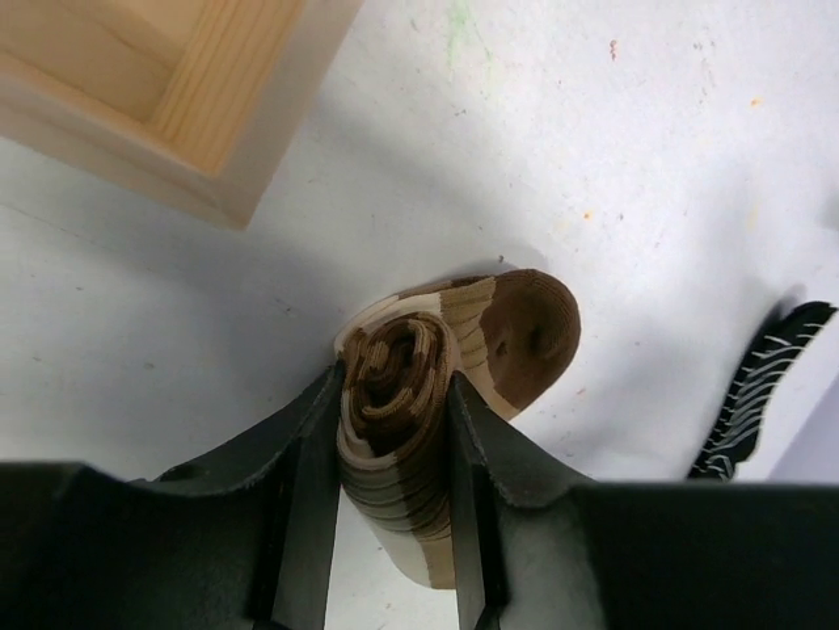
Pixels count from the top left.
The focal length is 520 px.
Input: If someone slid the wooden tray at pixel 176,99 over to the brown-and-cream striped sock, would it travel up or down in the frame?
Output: down
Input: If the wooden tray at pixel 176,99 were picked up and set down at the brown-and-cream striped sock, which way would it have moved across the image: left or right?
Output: right
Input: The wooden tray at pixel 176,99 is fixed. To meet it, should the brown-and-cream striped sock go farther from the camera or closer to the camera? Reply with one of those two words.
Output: closer
